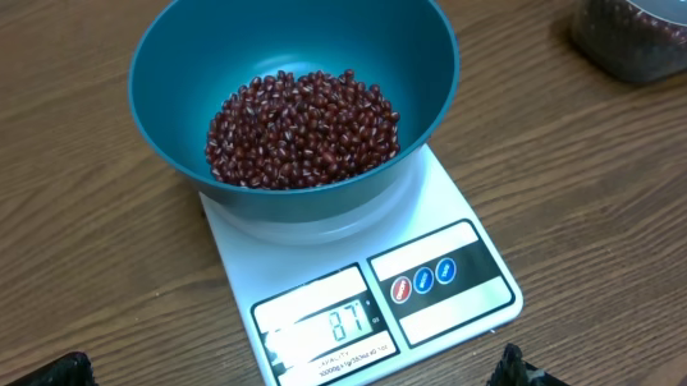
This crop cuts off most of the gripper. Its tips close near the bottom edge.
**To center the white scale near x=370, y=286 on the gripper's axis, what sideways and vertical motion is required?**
right 4.1 cm, down 6.0 cm

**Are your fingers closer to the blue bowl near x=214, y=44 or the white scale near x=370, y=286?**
the white scale

